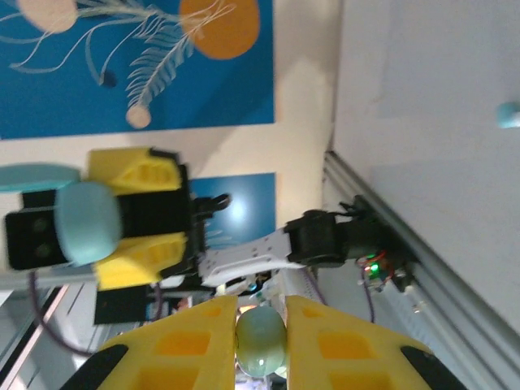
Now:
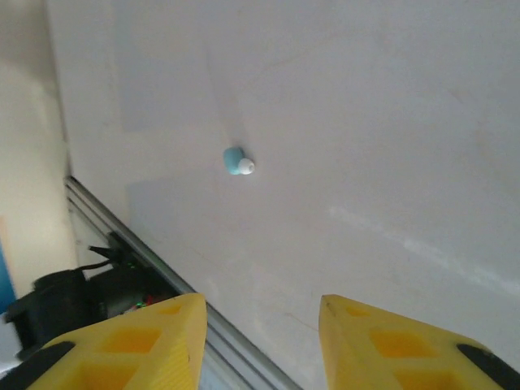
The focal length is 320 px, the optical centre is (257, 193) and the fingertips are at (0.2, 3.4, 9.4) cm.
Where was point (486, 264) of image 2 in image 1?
out of view
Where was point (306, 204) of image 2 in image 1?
out of view
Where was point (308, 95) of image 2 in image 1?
out of view
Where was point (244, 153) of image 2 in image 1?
[519, 108]
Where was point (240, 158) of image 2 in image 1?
[512, 112]
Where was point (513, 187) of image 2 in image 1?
out of view
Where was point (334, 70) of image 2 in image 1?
out of view
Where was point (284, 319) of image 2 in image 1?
out of view
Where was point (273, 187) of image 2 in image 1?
out of view
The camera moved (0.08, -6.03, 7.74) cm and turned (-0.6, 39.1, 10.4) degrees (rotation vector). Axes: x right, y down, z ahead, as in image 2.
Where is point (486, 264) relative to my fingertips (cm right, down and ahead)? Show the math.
In image 1: out of view, so can't triangulate
Depth by eye: about 15.0 cm
Right of the camera: about 10.9 cm
Down from the camera: about 3.4 cm
From the fingertips = (right, down, depth) - fingertips = (10.9, 3.4, 15.0) - (0.2, 3.4, 9.4) = (10.7, 0.0, 5.6) cm
Would closing now pinch that exact spot? no
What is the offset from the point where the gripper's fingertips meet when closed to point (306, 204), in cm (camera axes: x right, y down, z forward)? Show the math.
In image 1: out of view, so can't triangulate
Depth by eye: about 21.8 cm
Right of the camera = (x - centre x) * depth / focal length = (306 - 257) * 21.8 / 320 = 3.3 cm
Down from the camera = (y - centre y) * depth / focal length = (204 - 193) * 21.8 / 320 = 0.7 cm
From the fingertips = (right, down, depth) - fingertips = (3.3, 0.7, 21.8) - (0.2, 3.4, 9.4) = (3.1, -2.7, 12.4) cm
Would closing now pinch that exact spot? no
